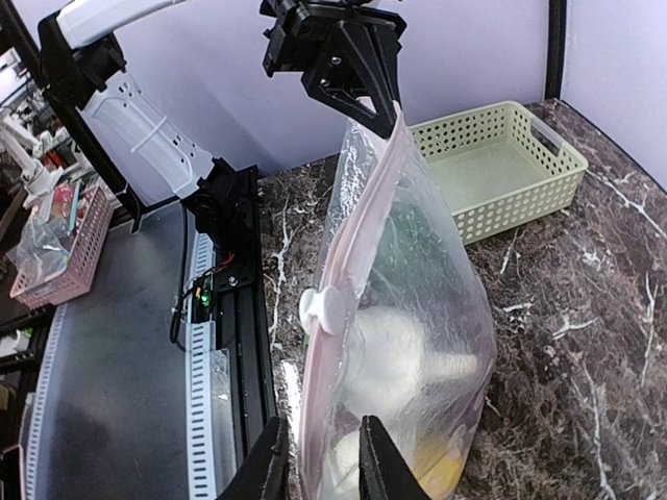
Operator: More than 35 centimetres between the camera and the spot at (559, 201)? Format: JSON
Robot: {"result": true}
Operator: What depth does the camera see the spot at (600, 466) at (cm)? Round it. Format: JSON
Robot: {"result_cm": 25}
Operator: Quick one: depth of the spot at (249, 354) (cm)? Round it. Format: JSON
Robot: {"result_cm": 45}
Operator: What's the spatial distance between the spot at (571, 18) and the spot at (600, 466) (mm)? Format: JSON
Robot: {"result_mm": 795}
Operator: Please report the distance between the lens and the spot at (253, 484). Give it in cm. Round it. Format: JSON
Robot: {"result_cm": 6}
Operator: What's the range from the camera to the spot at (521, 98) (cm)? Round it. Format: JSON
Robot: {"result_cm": 69}
